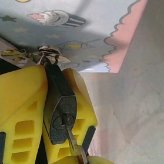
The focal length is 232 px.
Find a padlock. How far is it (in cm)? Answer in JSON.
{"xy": [59, 103], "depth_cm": 10.8}
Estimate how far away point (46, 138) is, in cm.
14.3
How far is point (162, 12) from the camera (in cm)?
16.5
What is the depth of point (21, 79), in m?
0.120
